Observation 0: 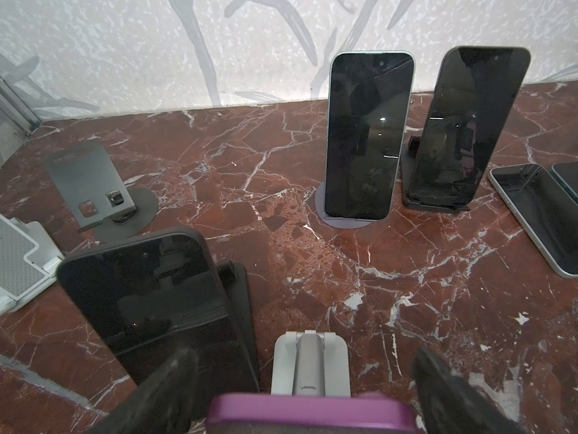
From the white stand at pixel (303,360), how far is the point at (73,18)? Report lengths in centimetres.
59

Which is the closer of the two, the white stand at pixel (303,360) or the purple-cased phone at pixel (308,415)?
purple-cased phone

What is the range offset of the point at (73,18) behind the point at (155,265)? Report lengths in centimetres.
29

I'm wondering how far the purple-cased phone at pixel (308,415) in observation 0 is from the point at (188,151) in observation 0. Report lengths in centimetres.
41

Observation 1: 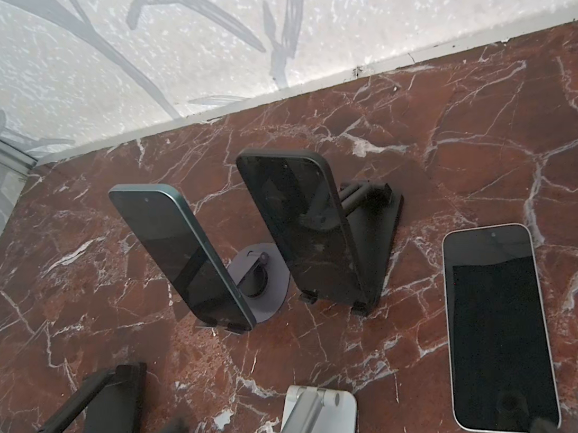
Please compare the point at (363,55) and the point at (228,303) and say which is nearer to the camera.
point at (228,303)

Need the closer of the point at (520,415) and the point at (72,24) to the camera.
point at (520,415)

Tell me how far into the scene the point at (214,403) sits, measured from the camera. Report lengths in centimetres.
36

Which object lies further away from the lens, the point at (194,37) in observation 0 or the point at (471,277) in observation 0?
point at (194,37) in observation 0

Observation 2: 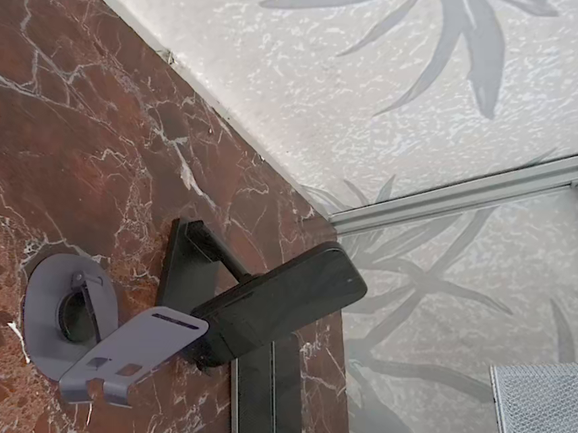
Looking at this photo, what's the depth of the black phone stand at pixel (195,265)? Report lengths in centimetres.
42

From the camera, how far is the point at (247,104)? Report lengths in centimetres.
60

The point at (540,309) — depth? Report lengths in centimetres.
75

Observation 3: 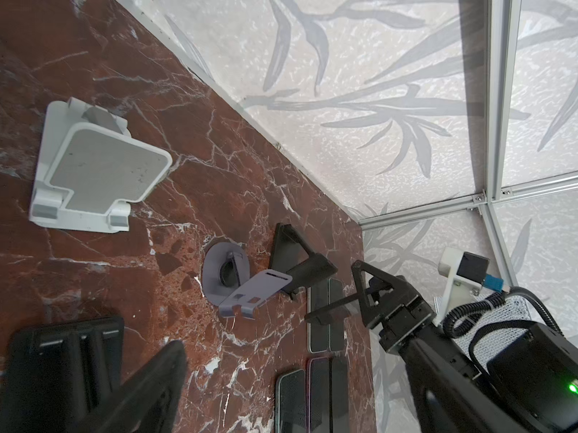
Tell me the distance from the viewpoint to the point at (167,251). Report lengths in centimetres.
29

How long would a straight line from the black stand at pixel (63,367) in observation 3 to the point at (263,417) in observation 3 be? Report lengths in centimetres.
27

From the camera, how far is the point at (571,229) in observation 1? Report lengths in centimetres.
25

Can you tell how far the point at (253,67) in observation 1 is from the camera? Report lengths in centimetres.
53

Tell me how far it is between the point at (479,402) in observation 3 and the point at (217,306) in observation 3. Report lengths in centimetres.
31

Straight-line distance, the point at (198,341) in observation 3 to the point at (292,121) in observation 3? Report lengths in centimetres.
40

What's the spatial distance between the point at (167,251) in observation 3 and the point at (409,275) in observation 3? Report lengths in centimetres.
72

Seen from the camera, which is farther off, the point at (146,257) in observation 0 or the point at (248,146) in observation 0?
point at (248,146) in observation 0

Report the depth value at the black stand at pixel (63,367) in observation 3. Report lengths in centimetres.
17

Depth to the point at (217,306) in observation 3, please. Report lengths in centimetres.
32

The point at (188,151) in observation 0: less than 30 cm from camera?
no

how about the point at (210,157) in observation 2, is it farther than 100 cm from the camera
no

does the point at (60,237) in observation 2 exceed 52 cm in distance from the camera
no

